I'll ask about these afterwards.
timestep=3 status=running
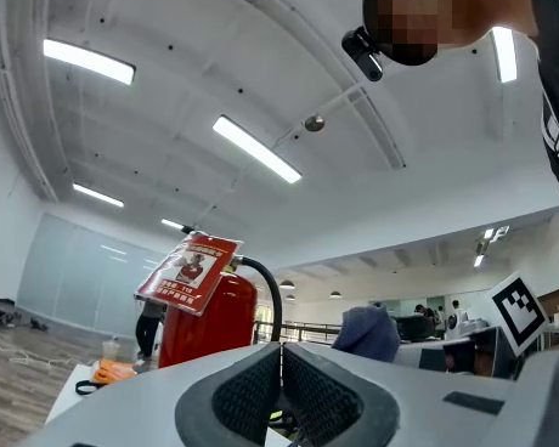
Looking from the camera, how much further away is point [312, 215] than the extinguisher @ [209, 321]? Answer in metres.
3.65 m.
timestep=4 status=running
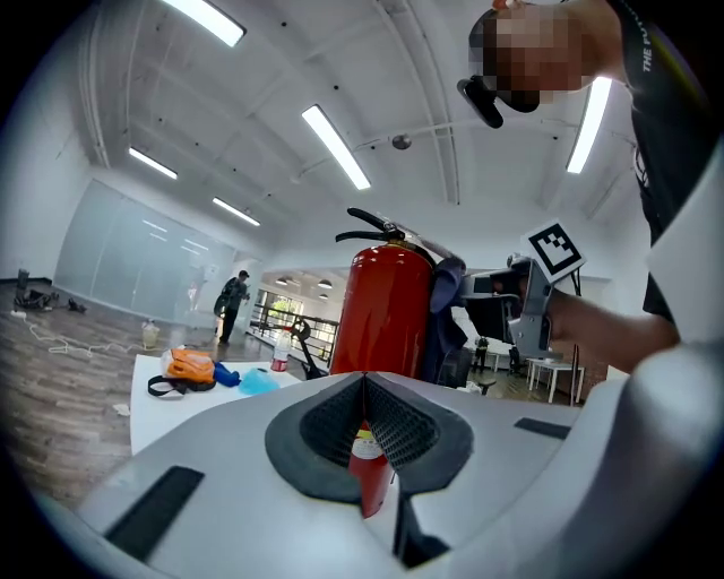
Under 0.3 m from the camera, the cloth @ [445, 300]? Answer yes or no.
Yes.
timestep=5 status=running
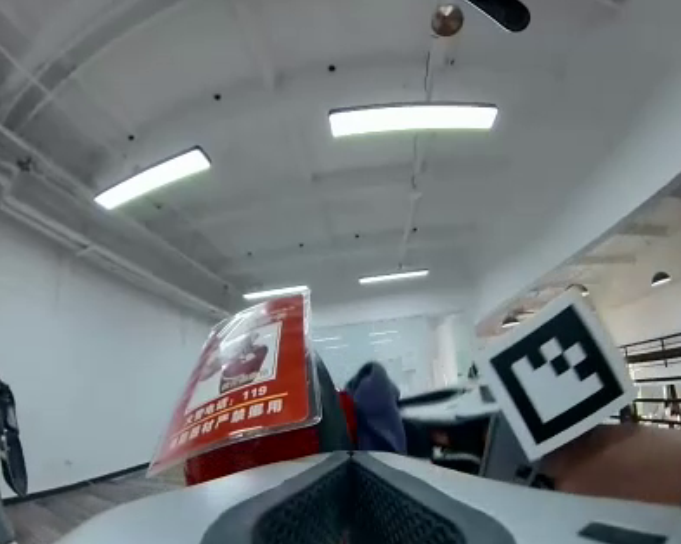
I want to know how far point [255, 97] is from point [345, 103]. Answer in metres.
0.91 m.
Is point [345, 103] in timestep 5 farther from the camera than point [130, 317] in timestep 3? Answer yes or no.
No.
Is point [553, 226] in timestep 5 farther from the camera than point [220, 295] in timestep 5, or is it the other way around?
Point [220, 295] in timestep 5.
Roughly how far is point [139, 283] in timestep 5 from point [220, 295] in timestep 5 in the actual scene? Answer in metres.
2.05 m.
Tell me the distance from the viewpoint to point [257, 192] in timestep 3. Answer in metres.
4.32 m.
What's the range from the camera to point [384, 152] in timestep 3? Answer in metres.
2.63 m.
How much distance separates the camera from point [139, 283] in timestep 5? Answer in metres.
3.77 m.
